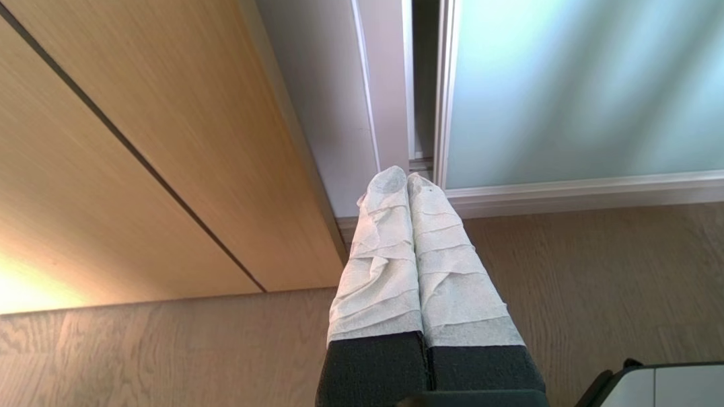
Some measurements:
### Tell me the distance between the camera and the spot at pixel [437, 124]. Use a full sentence.
The distance from the camera to the spot at pixel [437, 124] is 24.7 in.

### Give the depth of the spot at pixel [226, 257] relative to the camera. Use a full sentence.
The z-distance from the camera to the spot at pixel [226, 257] is 24.6 in.

### How far away does the spot at pixel [680, 220] sit from the point where this was shot? Use a full sentence.
The spot at pixel [680, 220] has a depth from the camera of 31.2 in.

### Between the spot at pixel [460, 125] and the spot at pixel [28, 315], how much farther out is the latter? Use a full sentence.
The front-to-back separation from the spot at pixel [460, 125] back to the spot at pixel [28, 315] is 7.6 in.

### camera to the spot at pixel [505, 220] distance pls
Use a full sentence.
The distance from the camera to the spot at pixel [505, 220] is 32.7 in.

